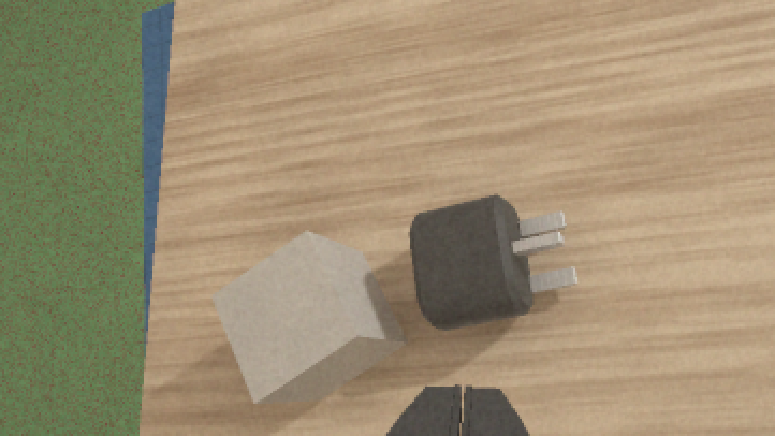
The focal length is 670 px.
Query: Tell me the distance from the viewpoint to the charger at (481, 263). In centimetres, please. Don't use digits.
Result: twenty-three centimetres
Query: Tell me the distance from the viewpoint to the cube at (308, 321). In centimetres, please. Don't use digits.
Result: twenty-four centimetres
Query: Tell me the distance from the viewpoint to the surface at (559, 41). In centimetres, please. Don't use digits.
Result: twenty-nine centimetres
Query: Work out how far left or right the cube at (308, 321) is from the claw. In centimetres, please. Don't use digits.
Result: left: six centimetres
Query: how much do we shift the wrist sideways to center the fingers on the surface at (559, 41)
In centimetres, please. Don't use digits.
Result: right: three centimetres
